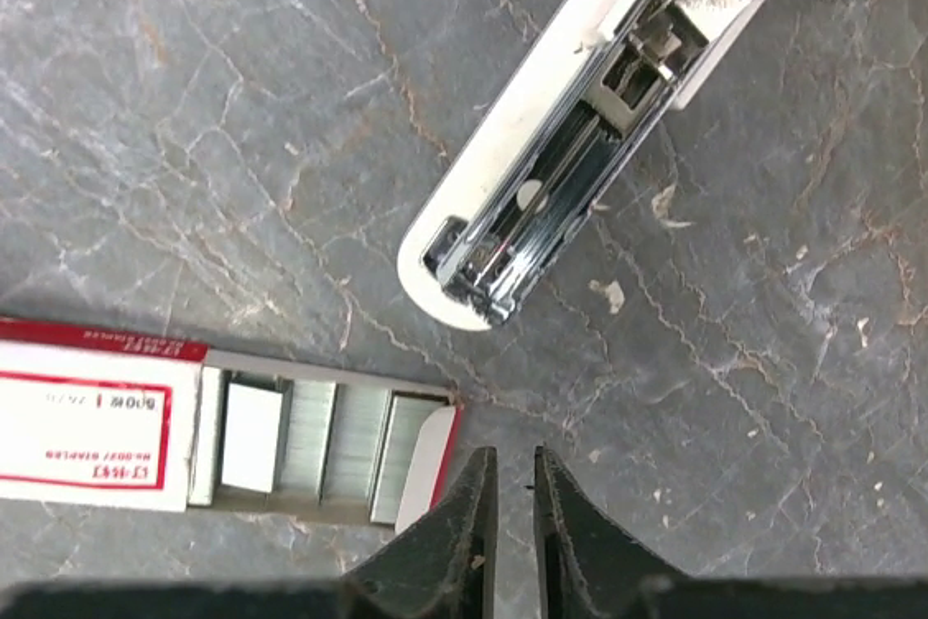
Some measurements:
<question>State the distance between the gripper fingertips and the stapler near 622,55. (Unit: cm) A rough figure will do. Don't use digits.</question>
<answer>Nine centimetres.</answer>
